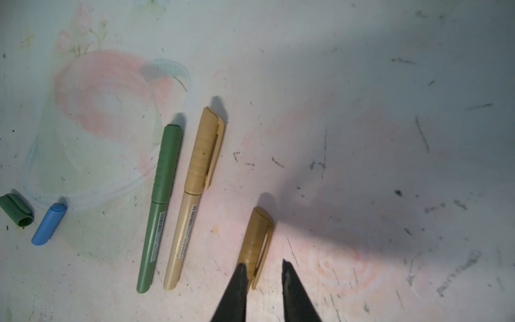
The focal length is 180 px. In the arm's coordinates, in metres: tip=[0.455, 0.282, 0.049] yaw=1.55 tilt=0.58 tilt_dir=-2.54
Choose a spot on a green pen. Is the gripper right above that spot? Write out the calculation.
Green pen: at (172, 134)
Where the gripper would land: (276, 247)
Gap right in the image ≈ -0.077 m
Gap up in the image ≈ 0.074 m
Image right, in the arm's axes = (cos(yaw), sin(yaw)) = (cos(1.55), sin(1.55)) = (0.021, 1.000)
Image up, in the arm's axes = (-sin(yaw), cos(yaw)) = (-1.000, 0.021)
Move = gap right * image right + gap up * image up = -0.077 * (0.021, 1.000) + 0.074 * (-1.000, 0.021) = (-0.076, -0.075) m
Target = tip + move = (0.455, 0.282) + (-0.076, -0.075) = (0.379, 0.207) m
Length of the move = sqrt((-0.076)^2 + (-0.075)^2) = 0.107 m
Lined up (within 0.02 m)? 0.107 >= 0.02, so no
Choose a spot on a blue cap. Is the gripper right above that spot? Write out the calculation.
Blue cap: at (54, 215)
Where the gripper would land: (276, 247)
Gap right in the image ≈ -0.241 m
Gap up in the image ≈ 0.005 m
Image right, in the arm's axes = (cos(yaw), sin(yaw)) = (cos(1.55), sin(1.55)) = (0.021, 1.000)
Image up, in the arm's axes = (-sin(yaw), cos(yaw)) = (-1.000, 0.021)
Move = gap right * image right + gap up * image up = -0.241 * (0.021, 1.000) + 0.005 * (-1.000, 0.021) = (-0.010, -0.241) m
Target = tip + move = (0.455, 0.282) + (-0.010, -0.241) = (0.445, 0.041) m
Length of the move = sqrt((-0.010)^2 + (-0.241)^2) = 0.241 m
Lined up (within 0.02 m)? 0.241 >= 0.02, so no
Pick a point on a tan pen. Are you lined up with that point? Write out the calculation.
Tan pen: at (212, 126)
Where the gripper would land: (276, 247)
Gap right in the image ≈ -0.042 m
Gap up in the image ≈ 0.078 m
Image right, in the arm's axes = (cos(yaw), sin(yaw)) = (cos(1.55), sin(1.55)) = (0.021, 1.000)
Image up, in the arm's axes = (-sin(yaw), cos(yaw)) = (-1.000, 0.021)
Move = gap right * image right + gap up * image up = -0.042 * (0.021, 1.000) + 0.078 * (-1.000, 0.021) = (-0.079, -0.040) m
Target = tip + move = (0.455, 0.282) + (-0.079, -0.040) = (0.376, 0.242) m
Length of the move = sqrt((-0.079)^2 + (-0.040)^2) = 0.089 m
Lined up (within 0.02 m)? 0.089 >= 0.02, so no
